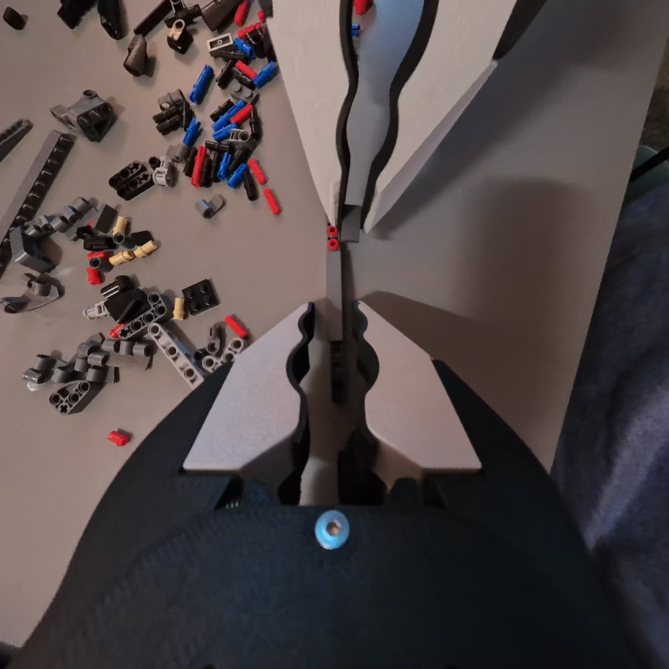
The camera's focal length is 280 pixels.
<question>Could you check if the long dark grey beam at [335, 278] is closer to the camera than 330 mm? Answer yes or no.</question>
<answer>Yes.</answer>
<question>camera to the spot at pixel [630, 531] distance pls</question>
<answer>116 mm.</answer>
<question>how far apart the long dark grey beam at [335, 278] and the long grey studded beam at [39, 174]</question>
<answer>193 mm.</answer>
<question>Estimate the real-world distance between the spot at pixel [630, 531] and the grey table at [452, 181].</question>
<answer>181 mm.</answer>
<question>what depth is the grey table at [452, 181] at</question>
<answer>156 mm.</answer>
